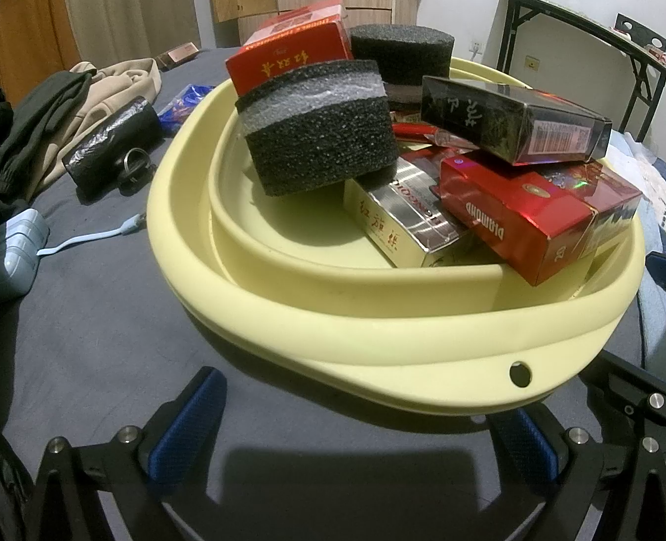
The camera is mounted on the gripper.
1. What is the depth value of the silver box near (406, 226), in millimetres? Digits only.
114
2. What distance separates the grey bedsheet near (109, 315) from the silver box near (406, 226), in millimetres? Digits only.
146
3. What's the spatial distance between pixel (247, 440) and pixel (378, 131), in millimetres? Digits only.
127
